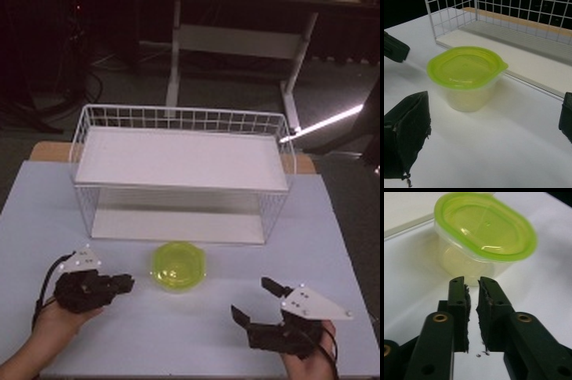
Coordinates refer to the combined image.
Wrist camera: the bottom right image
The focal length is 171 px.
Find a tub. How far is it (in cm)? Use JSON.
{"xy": [485, 239], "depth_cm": 16.0}
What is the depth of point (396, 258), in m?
0.19
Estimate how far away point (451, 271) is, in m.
0.20
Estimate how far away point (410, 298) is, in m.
0.17
